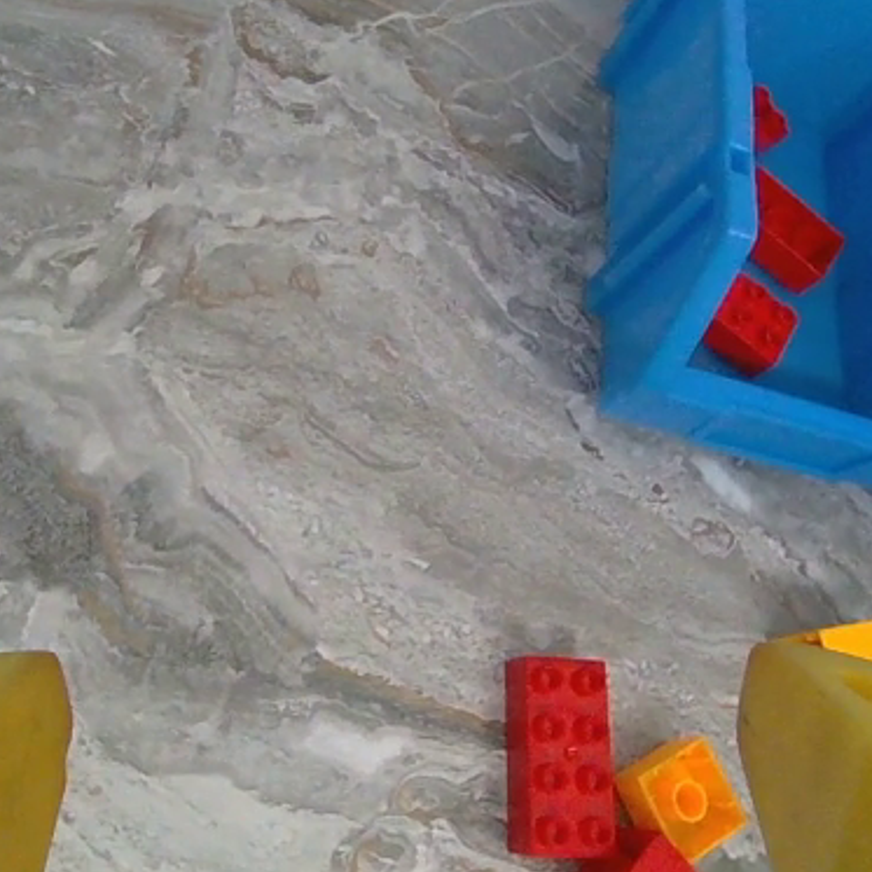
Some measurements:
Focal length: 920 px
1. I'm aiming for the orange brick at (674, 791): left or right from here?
right
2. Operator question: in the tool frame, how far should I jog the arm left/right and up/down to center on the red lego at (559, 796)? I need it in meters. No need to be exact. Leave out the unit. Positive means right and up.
(0.05, -0.19)
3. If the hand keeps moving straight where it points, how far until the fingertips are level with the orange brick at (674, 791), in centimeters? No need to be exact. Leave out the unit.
15
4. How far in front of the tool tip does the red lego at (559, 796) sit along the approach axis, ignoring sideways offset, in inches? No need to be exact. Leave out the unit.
6
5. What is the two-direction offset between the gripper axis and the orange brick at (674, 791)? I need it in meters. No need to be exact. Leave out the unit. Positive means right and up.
(0.10, -0.20)
